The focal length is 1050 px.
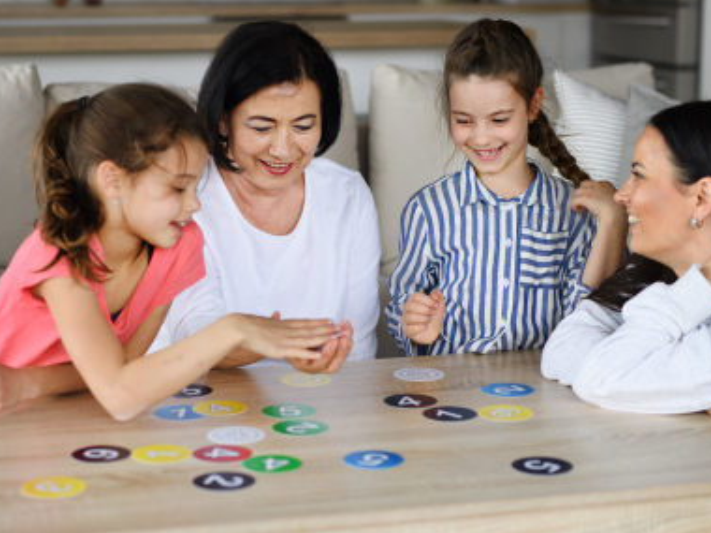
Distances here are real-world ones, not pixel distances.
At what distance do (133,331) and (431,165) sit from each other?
152 cm

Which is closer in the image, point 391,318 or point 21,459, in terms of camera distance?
point 21,459

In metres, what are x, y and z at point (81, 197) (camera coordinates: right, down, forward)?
(-0.36, -0.09, 1.37)

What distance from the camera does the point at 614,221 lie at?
1647 mm

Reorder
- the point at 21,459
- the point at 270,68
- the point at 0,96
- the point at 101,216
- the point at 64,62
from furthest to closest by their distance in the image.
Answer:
the point at 64,62
the point at 0,96
the point at 270,68
the point at 101,216
the point at 21,459

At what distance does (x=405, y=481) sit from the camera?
3.52ft

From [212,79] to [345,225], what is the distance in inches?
16.1

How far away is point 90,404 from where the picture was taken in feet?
4.39

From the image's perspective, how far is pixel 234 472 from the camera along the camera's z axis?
3.59 feet

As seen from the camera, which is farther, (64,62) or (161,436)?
(64,62)

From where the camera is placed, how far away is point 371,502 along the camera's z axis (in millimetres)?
1022

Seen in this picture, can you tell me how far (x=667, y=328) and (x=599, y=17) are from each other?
451cm

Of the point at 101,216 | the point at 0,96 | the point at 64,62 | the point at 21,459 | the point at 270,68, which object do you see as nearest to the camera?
the point at 21,459

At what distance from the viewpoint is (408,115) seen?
290 centimetres

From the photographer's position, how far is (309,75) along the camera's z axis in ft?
5.72

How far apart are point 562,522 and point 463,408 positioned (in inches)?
10.7

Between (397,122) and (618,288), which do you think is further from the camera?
(397,122)

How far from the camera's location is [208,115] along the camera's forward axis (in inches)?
68.7

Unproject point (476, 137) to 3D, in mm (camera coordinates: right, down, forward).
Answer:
(192, -206, 1681)

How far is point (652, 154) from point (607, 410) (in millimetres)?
386

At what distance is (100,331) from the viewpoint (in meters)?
1.29

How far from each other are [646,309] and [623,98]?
178cm

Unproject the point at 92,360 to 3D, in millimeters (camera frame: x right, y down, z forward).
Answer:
(-315, 112, 1263)
